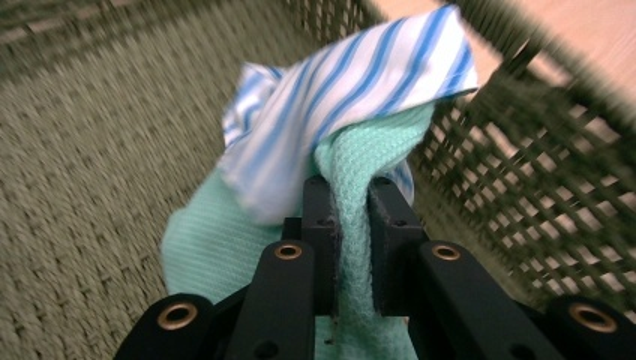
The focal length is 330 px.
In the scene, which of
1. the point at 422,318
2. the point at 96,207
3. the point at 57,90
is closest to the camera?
the point at 422,318

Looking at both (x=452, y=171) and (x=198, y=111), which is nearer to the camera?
(x=452, y=171)

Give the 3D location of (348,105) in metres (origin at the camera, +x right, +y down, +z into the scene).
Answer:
(0.010, -0.023, 0.103)

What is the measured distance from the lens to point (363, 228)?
0.296ft

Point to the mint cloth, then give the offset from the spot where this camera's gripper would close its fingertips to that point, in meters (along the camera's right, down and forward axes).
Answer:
(353, 159), offset (0.001, -0.014, -0.017)

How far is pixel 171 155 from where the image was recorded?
8.05 inches

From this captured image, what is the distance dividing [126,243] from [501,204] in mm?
206

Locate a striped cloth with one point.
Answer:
(338, 90)

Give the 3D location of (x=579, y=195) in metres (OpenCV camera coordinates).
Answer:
(0.104, 0.006, 0.128)

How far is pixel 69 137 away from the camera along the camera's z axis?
0.669 feet

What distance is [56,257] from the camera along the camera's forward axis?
17.5 centimetres

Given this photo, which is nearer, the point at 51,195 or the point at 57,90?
the point at 51,195

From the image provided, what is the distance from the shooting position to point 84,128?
20.7 cm

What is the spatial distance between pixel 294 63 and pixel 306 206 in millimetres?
178

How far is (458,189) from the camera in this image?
196 millimetres

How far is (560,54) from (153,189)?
8.06 inches

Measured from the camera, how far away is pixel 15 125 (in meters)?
0.20

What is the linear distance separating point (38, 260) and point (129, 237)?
46 mm

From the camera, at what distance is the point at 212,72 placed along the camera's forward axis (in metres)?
0.23
